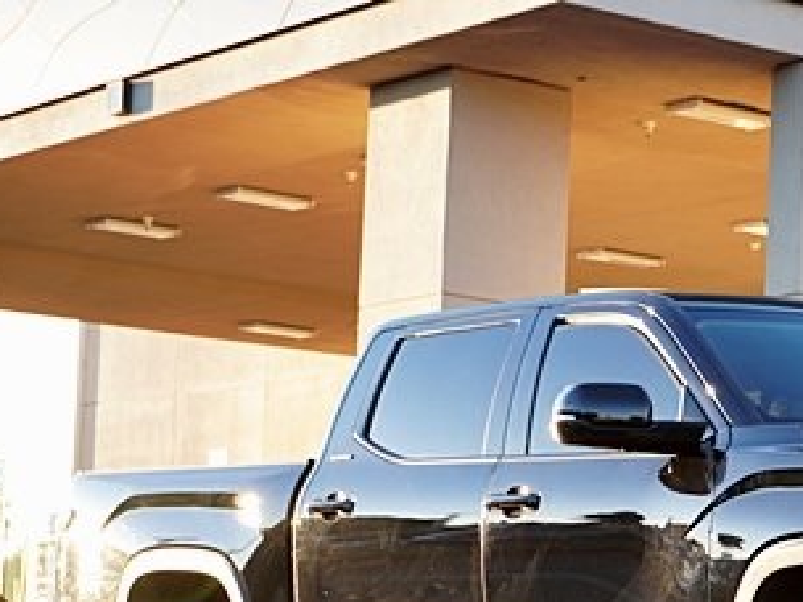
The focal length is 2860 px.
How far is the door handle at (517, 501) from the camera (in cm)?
958.8
